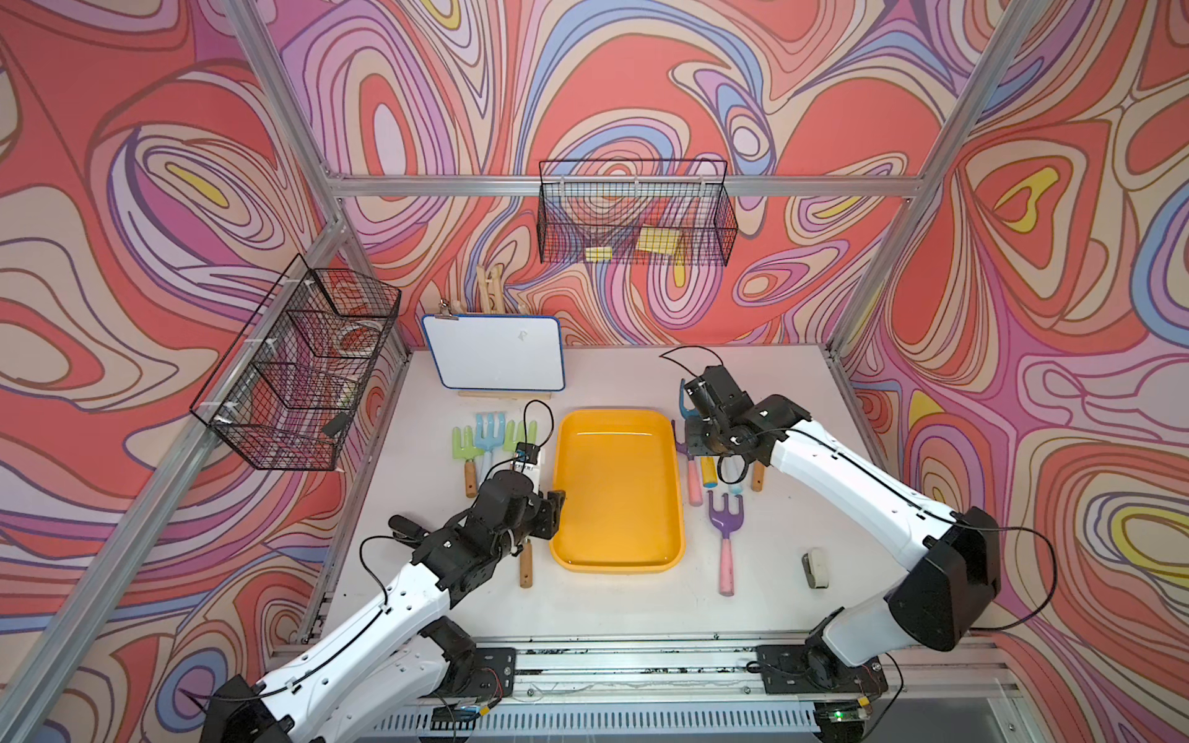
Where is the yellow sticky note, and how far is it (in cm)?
(653, 239), 91.0 cm
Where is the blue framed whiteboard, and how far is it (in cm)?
(519, 353), 99.4 cm
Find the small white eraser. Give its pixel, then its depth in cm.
(816, 571), 82.7 cm
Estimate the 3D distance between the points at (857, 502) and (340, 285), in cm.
100.9
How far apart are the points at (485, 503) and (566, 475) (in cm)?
41.6
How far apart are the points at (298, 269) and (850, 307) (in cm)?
125.2
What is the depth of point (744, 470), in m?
0.664
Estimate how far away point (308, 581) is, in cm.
86.8
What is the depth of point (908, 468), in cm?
98.6
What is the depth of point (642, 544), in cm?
88.0
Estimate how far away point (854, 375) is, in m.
1.199
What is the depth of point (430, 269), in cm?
108.2
